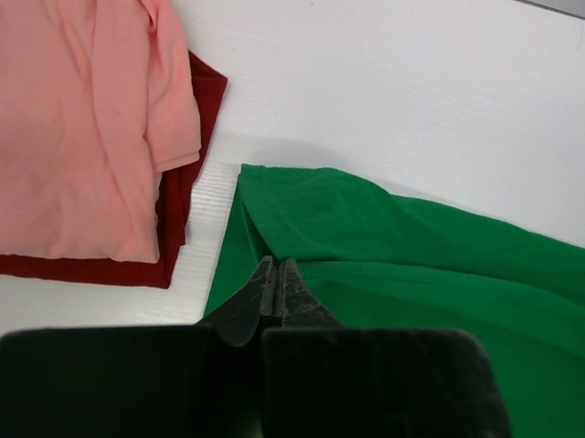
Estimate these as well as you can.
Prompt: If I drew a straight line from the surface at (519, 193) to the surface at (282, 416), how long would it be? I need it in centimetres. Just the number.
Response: 37.3

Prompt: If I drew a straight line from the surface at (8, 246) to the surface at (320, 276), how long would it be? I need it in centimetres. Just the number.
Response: 22.6

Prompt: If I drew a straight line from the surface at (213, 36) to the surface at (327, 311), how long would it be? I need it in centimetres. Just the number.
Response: 28.5

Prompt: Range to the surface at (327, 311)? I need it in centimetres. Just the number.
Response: 9.0

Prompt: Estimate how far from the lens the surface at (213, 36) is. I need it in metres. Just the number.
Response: 0.297

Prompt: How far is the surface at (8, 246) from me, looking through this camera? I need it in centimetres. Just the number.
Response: 24.6

